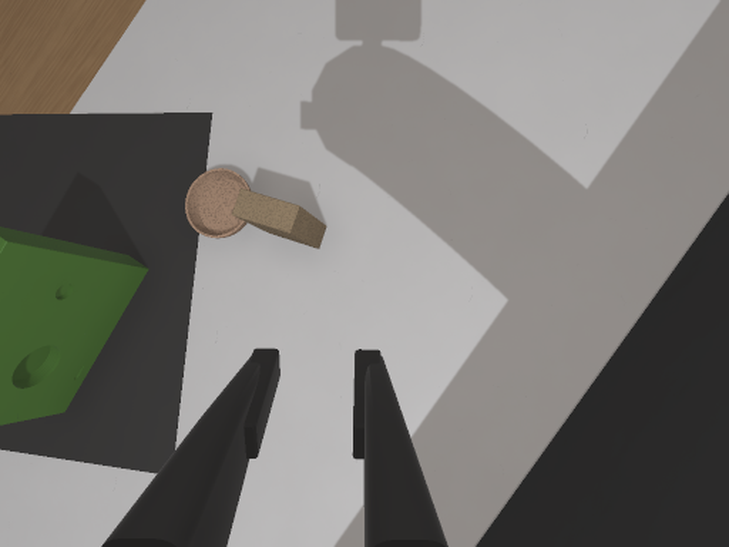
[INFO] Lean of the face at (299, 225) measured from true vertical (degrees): 1
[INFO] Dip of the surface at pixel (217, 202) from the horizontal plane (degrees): 0
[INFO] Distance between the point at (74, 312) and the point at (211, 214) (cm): 17.0
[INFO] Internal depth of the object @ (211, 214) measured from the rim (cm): 1.7
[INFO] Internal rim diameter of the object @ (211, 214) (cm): 7.2
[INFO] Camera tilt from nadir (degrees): 13
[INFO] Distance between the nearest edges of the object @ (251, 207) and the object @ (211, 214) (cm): 2.0
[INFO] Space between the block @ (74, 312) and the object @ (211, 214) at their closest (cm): 7.7
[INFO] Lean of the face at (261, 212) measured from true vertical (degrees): 90
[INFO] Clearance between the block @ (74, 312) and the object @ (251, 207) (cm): 14.9
